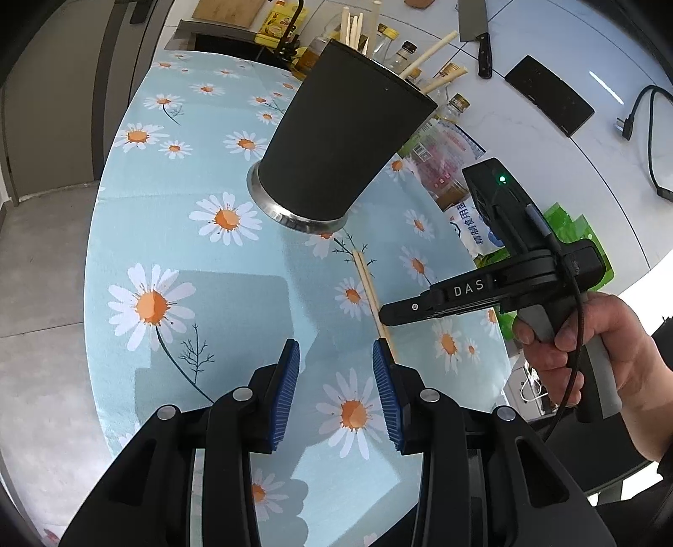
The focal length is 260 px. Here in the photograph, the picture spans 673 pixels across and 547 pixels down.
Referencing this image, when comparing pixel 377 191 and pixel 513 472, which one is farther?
pixel 377 191

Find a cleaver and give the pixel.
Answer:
(472, 25)

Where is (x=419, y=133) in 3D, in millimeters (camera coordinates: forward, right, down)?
(425, 156, -286)

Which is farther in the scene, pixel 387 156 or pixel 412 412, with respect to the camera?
pixel 387 156

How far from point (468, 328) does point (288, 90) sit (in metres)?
0.576

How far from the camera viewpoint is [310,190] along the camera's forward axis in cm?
21.4

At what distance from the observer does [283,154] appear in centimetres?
19.9

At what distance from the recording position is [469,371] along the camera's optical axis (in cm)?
27.2

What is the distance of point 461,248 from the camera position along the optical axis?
37.8cm

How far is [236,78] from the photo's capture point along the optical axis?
36.9cm

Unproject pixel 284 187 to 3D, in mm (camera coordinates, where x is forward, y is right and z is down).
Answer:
(216, -47, -83)

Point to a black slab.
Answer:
[549,95]

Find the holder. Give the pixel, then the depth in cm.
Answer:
(340, 139), 17.5 cm

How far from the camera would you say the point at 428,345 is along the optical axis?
25.5 cm

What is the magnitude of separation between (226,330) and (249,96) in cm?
40.6

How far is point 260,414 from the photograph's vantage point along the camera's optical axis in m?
0.073

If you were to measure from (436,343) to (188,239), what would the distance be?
25.8cm

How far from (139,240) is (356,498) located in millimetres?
241

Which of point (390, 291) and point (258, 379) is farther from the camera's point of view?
point (390, 291)

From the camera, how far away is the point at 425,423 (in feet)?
0.229
